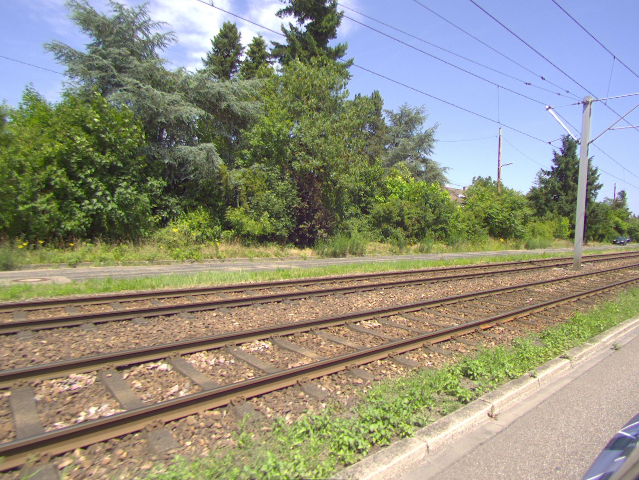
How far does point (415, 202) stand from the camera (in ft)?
96.0

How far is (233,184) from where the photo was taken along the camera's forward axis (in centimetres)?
1884

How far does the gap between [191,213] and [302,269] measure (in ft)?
25.2

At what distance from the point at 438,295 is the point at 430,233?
20.8 m

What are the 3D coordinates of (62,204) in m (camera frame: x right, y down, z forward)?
(-9.32, -1.24, 14.20)

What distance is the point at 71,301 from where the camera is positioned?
22.9 feet

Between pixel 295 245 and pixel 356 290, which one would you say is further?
pixel 295 245

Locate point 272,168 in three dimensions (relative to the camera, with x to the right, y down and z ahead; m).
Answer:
(-2.43, -3.58, 20.59)

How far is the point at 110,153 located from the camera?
1535 cm

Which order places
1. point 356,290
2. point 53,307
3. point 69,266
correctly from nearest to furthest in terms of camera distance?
1. point 53,307
2. point 356,290
3. point 69,266

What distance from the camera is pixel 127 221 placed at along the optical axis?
15640 mm

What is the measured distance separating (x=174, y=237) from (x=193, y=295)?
8.73 meters

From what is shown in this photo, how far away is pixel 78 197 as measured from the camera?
14498mm

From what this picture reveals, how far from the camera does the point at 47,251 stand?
520 inches

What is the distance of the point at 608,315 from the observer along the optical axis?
24.3 ft

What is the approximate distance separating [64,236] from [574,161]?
6170 centimetres

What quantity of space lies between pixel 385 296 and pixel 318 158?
15.0 meters

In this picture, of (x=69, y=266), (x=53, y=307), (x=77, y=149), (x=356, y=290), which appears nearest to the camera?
(x=53, y=307)

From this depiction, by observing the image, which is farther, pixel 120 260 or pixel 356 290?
pixel 120 260

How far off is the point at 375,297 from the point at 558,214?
52.2 m

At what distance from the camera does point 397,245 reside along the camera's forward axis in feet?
82.7

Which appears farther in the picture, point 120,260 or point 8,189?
point 120,260

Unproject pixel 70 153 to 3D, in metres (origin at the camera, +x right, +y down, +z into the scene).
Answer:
(-9.11, -3.06, 14.28)
